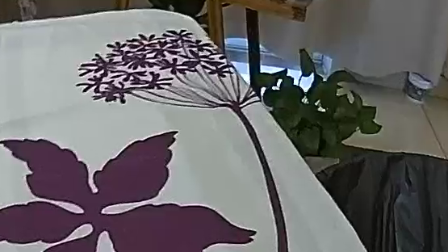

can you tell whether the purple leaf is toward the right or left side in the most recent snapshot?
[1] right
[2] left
2
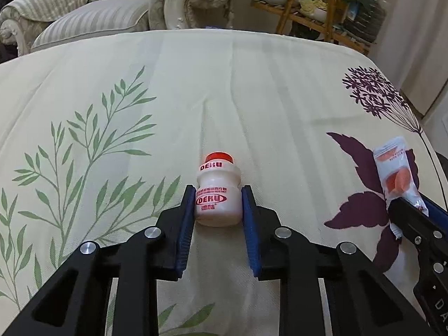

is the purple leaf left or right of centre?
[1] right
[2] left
1
